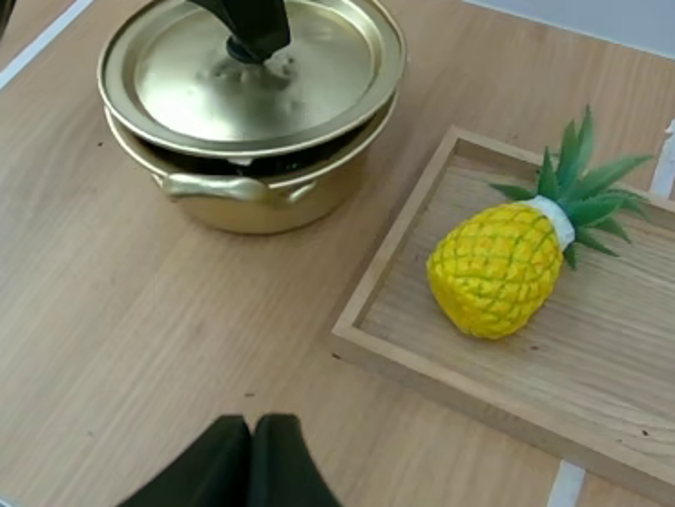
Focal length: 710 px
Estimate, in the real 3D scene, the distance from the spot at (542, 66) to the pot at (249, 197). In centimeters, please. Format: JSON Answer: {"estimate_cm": 26.9}
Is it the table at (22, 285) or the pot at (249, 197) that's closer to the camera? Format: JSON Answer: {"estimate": "pot"}
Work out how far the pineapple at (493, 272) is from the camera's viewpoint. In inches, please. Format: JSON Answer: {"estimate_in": 12.9}
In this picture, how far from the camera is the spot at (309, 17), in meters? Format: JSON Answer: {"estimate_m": 0.423}
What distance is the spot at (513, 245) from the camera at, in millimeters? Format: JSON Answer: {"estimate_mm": 334}
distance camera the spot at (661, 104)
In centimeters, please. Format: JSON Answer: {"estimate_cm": 47.4}
